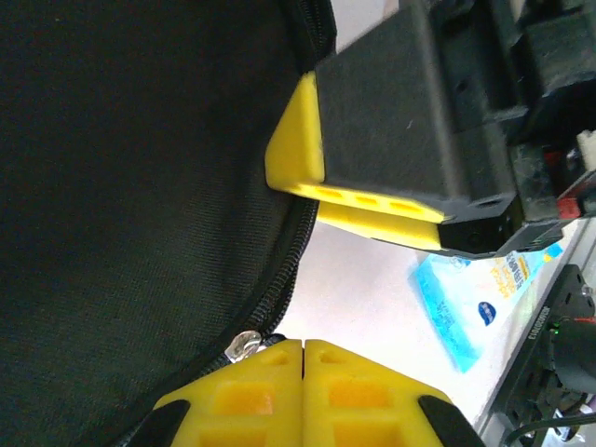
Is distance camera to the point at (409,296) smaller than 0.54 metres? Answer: yes
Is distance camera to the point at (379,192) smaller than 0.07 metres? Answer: no
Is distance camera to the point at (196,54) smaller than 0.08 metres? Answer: no
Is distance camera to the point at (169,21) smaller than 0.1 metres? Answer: no
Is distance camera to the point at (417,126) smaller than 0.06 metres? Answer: no
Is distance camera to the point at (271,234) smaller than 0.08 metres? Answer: no
